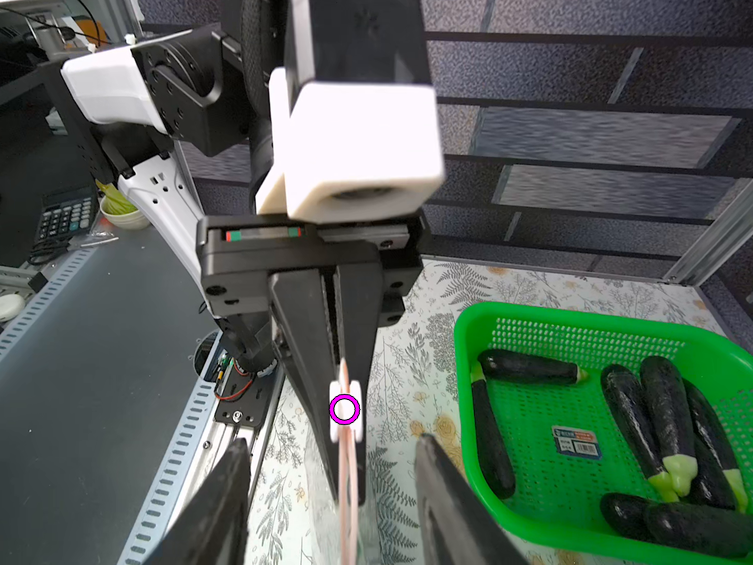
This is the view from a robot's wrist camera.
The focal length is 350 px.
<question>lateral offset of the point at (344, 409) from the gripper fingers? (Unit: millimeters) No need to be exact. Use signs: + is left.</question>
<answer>-5</answer>
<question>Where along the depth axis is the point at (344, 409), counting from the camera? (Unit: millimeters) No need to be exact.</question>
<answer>124</answer>
